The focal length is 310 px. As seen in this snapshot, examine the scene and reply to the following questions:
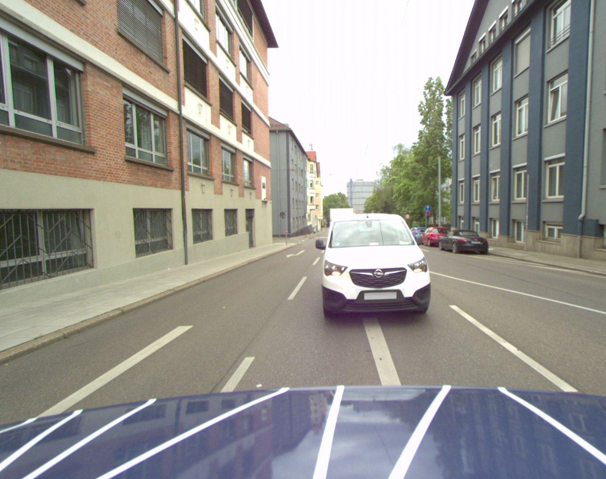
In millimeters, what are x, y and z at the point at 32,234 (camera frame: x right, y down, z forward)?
(-5754, -117, 7580)

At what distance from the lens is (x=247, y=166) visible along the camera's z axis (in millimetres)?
23983

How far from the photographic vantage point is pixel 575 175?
12366mm

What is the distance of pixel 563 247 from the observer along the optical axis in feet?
43.5

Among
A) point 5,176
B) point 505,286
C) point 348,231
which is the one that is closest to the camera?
point 348,231

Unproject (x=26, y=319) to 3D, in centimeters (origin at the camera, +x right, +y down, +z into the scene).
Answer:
(-504, 145, 655)

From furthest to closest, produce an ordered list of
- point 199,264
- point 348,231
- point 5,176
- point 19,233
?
point 199,264
point 19,233
point 5,176
point 348,231

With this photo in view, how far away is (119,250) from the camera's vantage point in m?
9.92

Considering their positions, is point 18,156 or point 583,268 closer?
point 18,156

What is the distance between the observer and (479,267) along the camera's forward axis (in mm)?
11423

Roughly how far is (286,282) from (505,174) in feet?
53.9

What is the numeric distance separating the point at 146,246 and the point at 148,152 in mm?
3669

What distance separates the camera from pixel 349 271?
4.74 meters

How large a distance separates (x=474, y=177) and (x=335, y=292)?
23.3 metres

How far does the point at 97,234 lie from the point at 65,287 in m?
1.57

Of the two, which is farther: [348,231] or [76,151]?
[76,151]

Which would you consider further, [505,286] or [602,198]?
[602,198]

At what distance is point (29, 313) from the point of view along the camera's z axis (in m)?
6.92

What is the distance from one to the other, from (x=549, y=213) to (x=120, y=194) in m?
18.3

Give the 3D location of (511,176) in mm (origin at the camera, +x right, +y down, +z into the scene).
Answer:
(12831, -3871, 17709)

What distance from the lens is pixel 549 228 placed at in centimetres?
1465

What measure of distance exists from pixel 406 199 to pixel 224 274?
42.4 m

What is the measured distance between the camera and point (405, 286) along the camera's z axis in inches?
176
